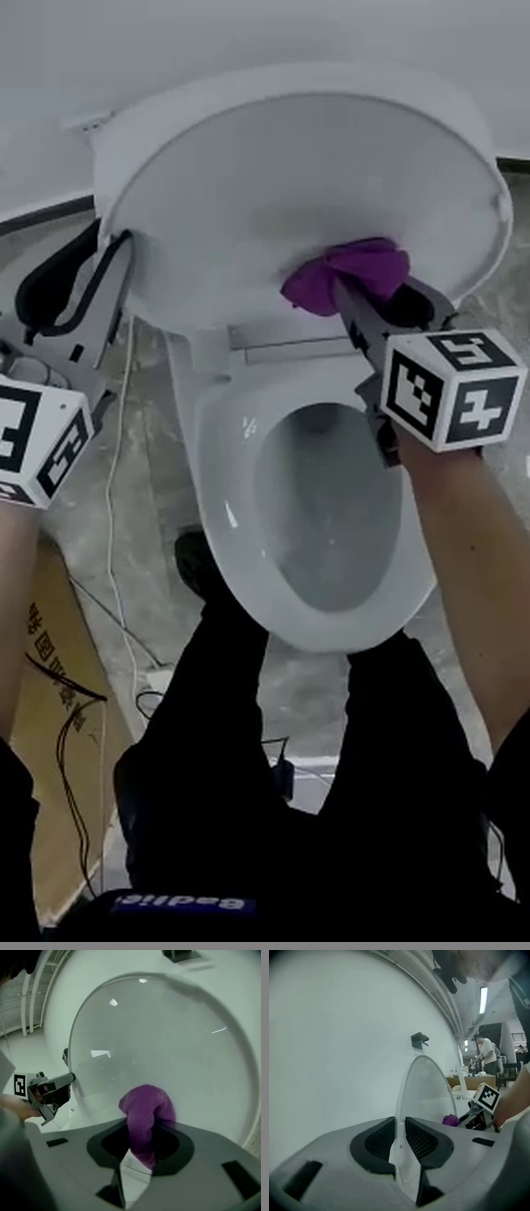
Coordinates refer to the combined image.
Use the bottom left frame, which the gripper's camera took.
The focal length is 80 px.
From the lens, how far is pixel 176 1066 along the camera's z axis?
82mm

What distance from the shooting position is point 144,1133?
2.86 inches

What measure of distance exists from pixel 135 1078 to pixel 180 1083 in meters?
0.067

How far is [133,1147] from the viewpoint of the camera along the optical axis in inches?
3.22

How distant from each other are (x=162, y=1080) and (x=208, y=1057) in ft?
0.209

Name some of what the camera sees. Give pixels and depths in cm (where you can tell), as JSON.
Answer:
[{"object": "upright toilet lid", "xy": [179, 1036]}, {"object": "cloth", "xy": [146, 1108], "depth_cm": 7.8}]

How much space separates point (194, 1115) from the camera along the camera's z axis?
81 mm

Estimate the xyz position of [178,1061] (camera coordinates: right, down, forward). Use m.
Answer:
(0.057, -0.023, 0.080)

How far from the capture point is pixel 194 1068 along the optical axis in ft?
0.226

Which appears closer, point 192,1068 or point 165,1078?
point 192,1068

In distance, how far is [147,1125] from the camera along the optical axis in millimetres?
73

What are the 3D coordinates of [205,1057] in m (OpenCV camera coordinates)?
(0.083, -0.027, 0.060)

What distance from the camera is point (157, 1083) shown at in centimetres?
10.3

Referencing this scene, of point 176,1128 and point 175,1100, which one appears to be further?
point 175,1100

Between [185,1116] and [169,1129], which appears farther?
[185,1116]

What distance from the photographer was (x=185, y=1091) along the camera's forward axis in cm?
8.1

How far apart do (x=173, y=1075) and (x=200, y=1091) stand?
0.039 m

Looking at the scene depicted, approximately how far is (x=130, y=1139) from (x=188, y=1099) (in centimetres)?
9.1
